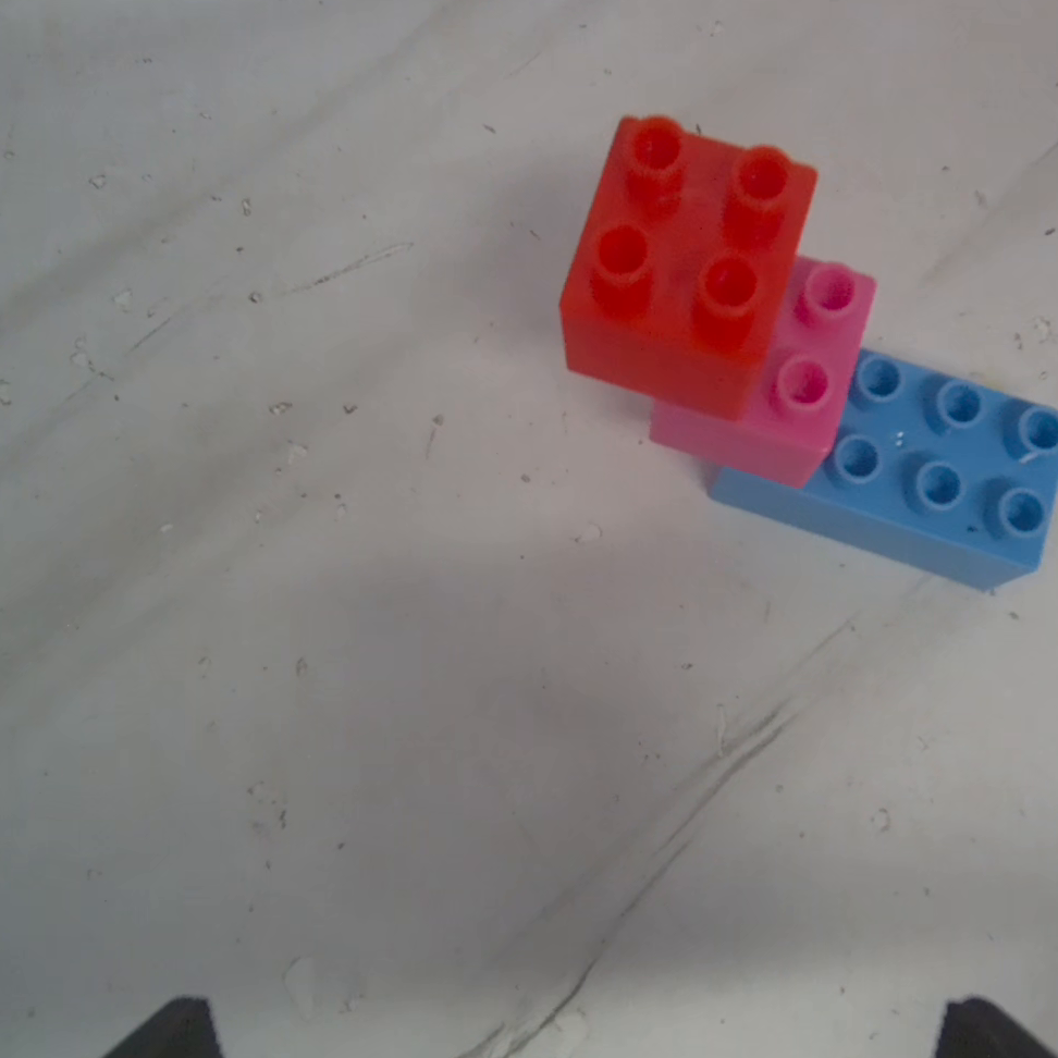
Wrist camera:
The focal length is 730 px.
Prompt: Should I advise someone starting from the pink brick @ <773, 439> to search to the right in the image for the blue brick @ <933, 484>?
(a) no
(b) yes
Response: b

Prompt: In a mirror-image copy of this picture, where would the pink brick @ <773, 439> be relative to the blue brick @ <933, 484>: right or left?
(a) left
(b) right
Response: b

Prompt: Pulling a blind down over this picture from the top, which disappears first: the red lego brick @ <672, 303> or the blue brick @ <933, 484>?
(a) the blue brick
(b) the red lego brick
Response: b

